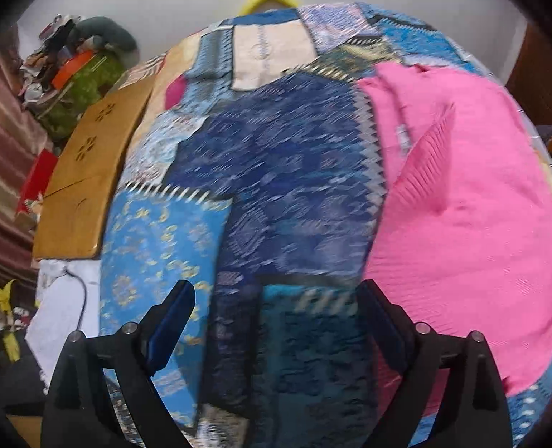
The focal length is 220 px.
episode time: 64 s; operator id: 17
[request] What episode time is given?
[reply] 64 s
[request] Distance from camera to the surface at (372,234): does it exceed 7.5 centimeters?
[reply] Yes
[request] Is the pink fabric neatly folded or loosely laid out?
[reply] Loosely laid out
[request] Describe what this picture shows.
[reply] A black two-fingered gripper is over a mostly blue patchwork cover with a piece of pink fabric lying on the right, and a brown board and assorted clutter are at the left.
[request] Given 20 centimeters, is the wooden board @ (89,178) nearer the camera than that?
[reply] No
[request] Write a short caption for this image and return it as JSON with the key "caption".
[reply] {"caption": "Pink cloth on a blue patchwork cover, seen past a black gripper"}
